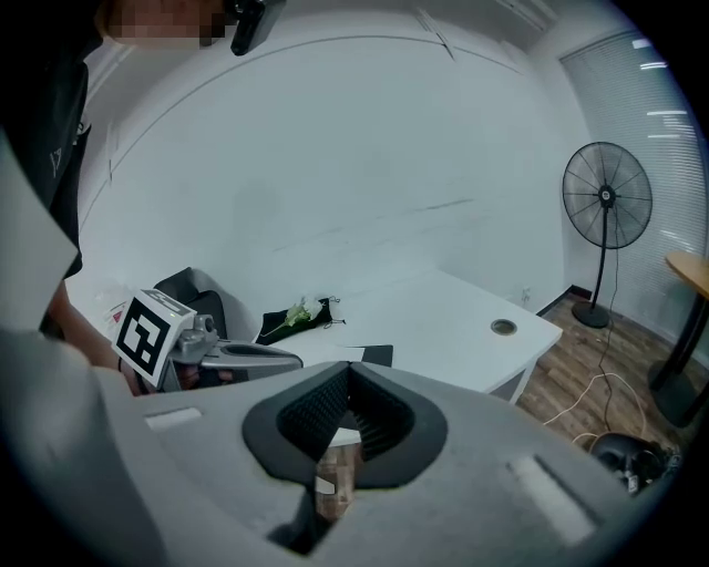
### How far from the camera would you say the spot at (336,343) is? In centimetres, please.
48

### If I'm looking through this camera, how far away is the spot at (427,238)? In centimetres, please.
74

### Need to know how much deeper the spot at (218,330) is than the spot at (361,321). In centimetres, please.
12

### distance from camera to the spot at (271,260)? In centimetres, please.
71

### Where along the depth axis is the spot at (434,346), counting from the camera? In centimetres, please.
36

### How far is the spot at (362,131) from me, looking through this camera? In centimetres, please.
59

